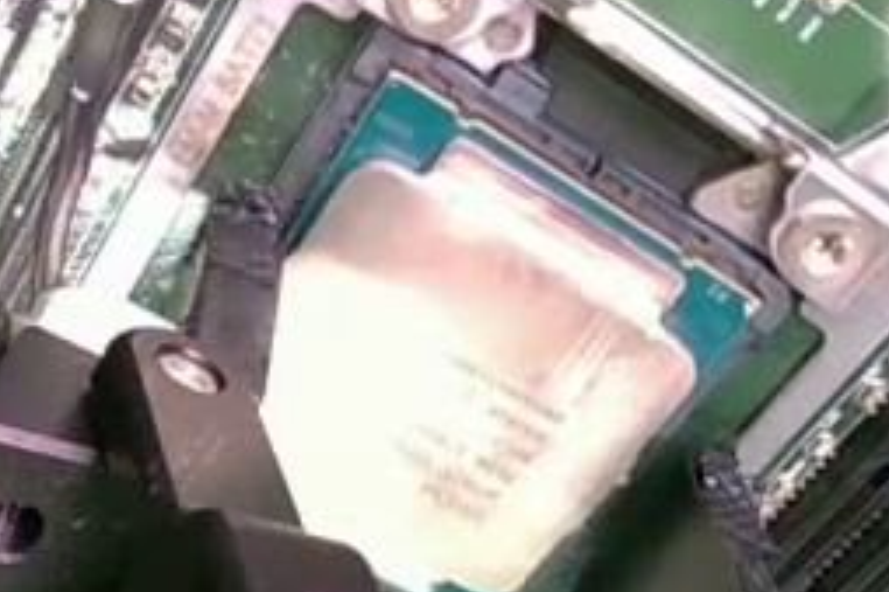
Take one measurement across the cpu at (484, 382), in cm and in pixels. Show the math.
True size ≈ 4.4 cm
Opposite edges: (287, 256), (629, 476)
Size in pixels = √((629 - 287)² + (476 - 256)²) = 407 px
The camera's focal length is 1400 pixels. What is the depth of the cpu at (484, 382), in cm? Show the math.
Distance from the camera = focal length × true size / size in pixels = 1400 × 4.4 / 407 = 15.1 cm
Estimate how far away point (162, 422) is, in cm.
10.3
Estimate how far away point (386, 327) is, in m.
0.142
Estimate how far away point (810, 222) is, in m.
0.135
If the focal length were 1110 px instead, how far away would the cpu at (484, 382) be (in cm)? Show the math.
Distance from the camera = focal length × true size / size in pixels = 1110 × 4.4 / 407 = 12.0 cm
